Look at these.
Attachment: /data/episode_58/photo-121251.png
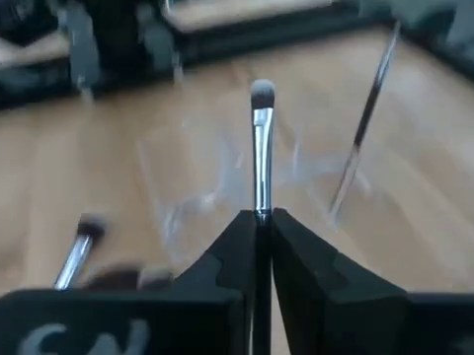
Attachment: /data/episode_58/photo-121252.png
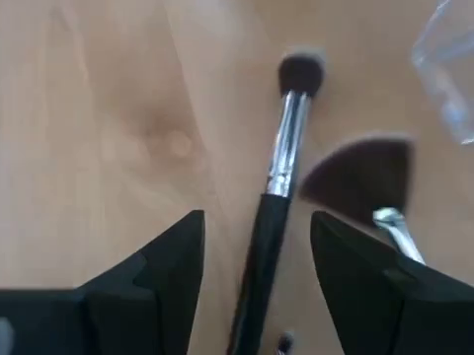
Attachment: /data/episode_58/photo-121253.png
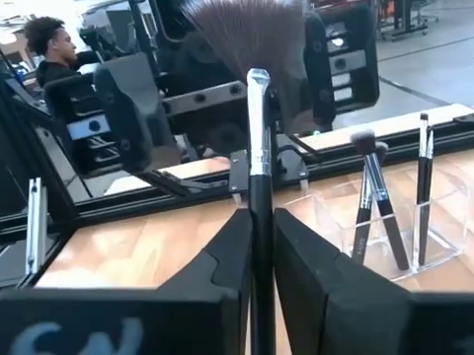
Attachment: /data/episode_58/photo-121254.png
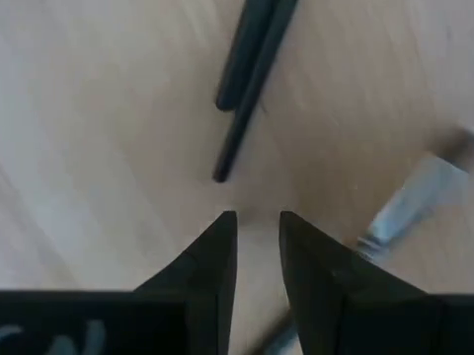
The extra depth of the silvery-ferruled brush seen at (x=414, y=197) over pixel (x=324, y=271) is 3 cm.
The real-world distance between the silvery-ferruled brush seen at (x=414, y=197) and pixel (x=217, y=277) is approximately 7 cm.
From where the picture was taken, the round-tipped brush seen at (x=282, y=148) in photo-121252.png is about 14 cm away.
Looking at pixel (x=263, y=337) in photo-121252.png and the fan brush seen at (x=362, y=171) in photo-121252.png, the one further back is the fan brush seen at (x=362, y=171) in photo-121252.png.
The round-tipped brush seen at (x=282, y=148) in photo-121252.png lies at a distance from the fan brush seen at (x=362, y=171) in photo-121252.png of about 4 cm.
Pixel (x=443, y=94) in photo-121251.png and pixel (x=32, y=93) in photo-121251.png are 48 cm apart.
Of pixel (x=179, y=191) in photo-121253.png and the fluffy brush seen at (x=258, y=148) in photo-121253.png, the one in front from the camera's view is the fluffy brush seen at (x=258, y=148) in photo-121253.png.
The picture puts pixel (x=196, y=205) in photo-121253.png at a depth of 54 cm.
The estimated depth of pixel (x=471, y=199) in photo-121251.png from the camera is 28 cm.
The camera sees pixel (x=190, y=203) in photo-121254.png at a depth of 11 cm.
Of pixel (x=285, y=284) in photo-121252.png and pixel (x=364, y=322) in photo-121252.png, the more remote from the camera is pixel (x=285, y=284) in photo-121252.png.
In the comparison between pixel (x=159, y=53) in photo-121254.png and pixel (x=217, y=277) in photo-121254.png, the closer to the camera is pixel (x=217, y=277) in photo-121254.png.
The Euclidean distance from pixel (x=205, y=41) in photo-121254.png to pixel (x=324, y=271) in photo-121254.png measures 7 cm.
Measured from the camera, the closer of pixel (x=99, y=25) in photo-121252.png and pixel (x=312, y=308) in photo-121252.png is pixel (x=312, y=308) in photo-121252.png.
